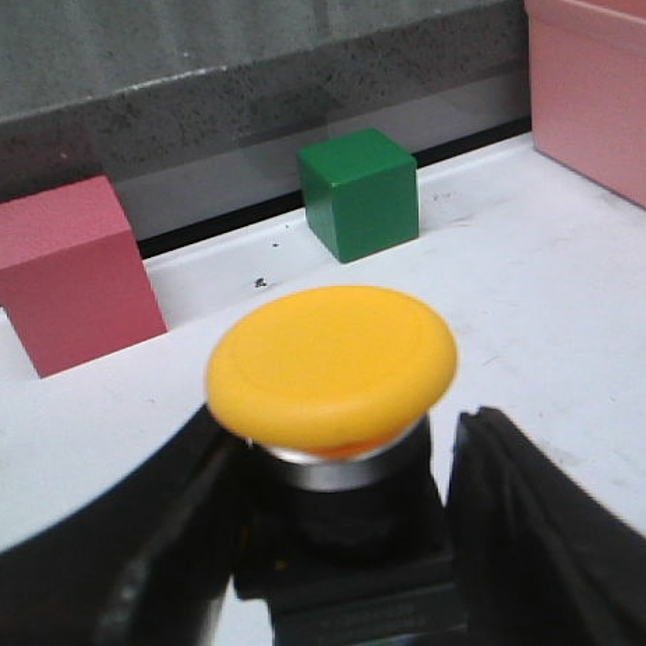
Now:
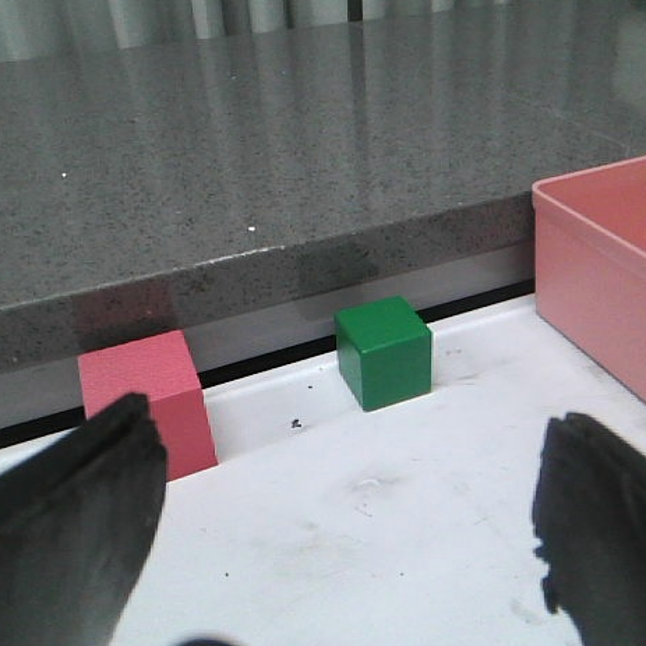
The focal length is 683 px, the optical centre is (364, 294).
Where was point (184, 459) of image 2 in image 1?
[124, 326]
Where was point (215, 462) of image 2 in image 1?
[164, 329]
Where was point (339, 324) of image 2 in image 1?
[303, 162]
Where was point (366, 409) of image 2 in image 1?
[343, 260]
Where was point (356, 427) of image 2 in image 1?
[332, 280]
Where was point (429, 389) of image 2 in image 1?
[416, 235]
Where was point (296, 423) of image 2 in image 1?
[260, 282]
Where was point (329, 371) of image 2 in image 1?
[297, 228]
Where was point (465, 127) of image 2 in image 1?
out of view
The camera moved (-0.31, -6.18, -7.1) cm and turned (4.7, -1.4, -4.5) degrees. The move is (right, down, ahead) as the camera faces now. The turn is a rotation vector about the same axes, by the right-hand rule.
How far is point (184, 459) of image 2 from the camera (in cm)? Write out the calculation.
In image 1: (124, 326)
Lens distortion: small
Without the rotation = (124, 326) rotated by (-4.7, 1.4, 4.5) degrees = (137, 364)
Disparity in y = 364 - 459 = -95 px
Pixels from centre = 364 - 294 = 70 px
Depth = (focal length * move down - pixels from centre * move ahead) / disparity = (683 * (-6.18) - 70 * (-7.1)) / (-95) = (-4220.94 - (-497)) / (-95) = -3723.94 / (-95) = 39.2 cm
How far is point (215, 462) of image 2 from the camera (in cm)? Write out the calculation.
In image 1: (164, 329)
Lens distortion: small
Without the rotation = (164, 329) rotated by (-4.7, 1.4, 4.5) degrees = (176, 370)
Disparity in y = 370 - 462 = -92 px
Pixels from centre = 370 - 294 = 76 px
Depth = (focal length * move down - pixels from centre * move ahead) / disparity = (683 * (-6.18) - 76 * (-7.1)) / (-92) = (-4220.94 - (-539.6)) / (-92) = -3681.34 / (-92) = 40.0 cm
